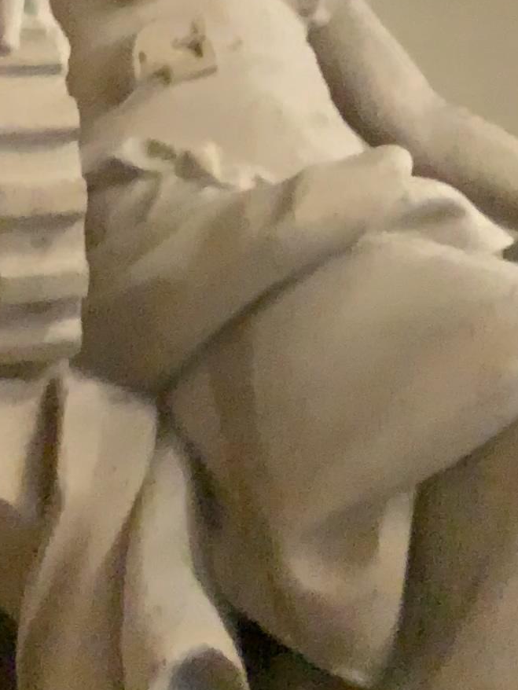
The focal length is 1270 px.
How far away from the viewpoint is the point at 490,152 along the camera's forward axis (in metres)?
2.49

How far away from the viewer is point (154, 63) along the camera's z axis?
85.2 inches

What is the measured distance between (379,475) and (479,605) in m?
0.17

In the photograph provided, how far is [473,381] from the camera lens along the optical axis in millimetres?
1440

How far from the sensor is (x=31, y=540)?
1.66 metres

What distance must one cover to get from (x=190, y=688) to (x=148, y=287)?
52 centimetres

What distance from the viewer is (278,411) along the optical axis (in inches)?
63.3

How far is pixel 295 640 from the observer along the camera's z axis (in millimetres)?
1570

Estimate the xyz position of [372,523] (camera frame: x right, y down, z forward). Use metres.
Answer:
(0.13, 0.20, 1.48)

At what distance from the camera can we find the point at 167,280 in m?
1.68

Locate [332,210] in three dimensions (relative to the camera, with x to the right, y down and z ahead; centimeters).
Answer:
(9, -17, 164)

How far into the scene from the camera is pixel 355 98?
2.59 metres

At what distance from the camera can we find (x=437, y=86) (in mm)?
3604

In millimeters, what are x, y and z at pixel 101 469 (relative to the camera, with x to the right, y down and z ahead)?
(-203, 160, 1657)
